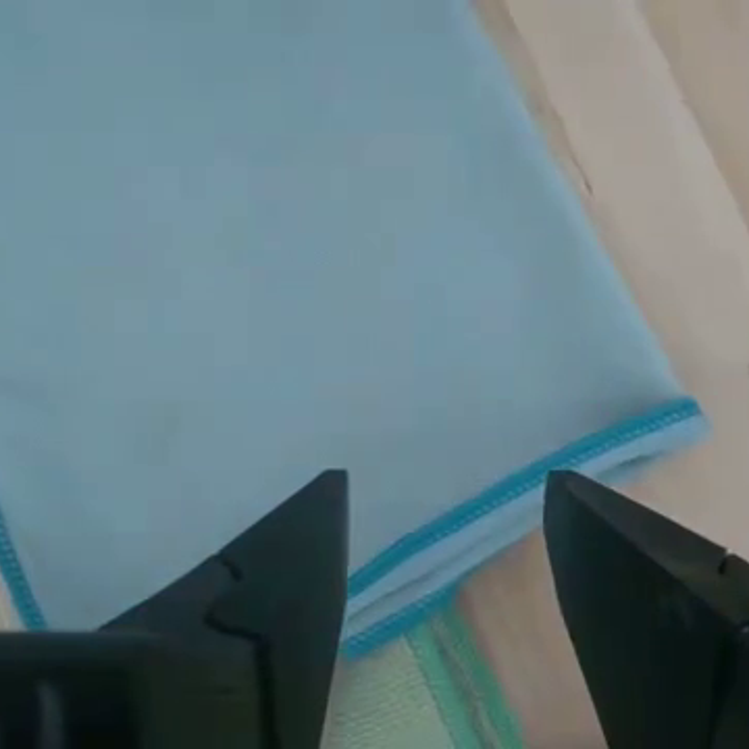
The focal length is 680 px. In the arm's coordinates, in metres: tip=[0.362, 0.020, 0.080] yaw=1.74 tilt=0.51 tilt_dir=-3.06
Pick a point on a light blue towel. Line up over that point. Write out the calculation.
Light blue towel: pixel (244, 263)
Going straight down, the gripper lands at: (404, 487)
Gap right in the image ≈ -0.049 m
Gap up in the image ≈ 0.068 m
Image right, in the arm's axes = (cos(yaw), sin(yaw)) = (cos(1.74), sin(1.74)) = (-0.168, 0.986)
Image up, in the arm's axes = (-sin(yaw), cos(yaw)) = (-0.986, -0.168)
Move = gap right × image right + gap up × image up = -0.049 × (-0.168, 0.986) + 0.068 × (-0.986, -0.168) = (-0.059, -0.060) m
New position = tip + move = (0.362, 0.020) + (-0.059, -0.060) = (0.303, -0.040) m
Length of the move = √((-0.059)² + (-0.060)²) = 0.084 m
Lined up before the move (within 0.02 m)? 0.084 ≥ 0.02, so no
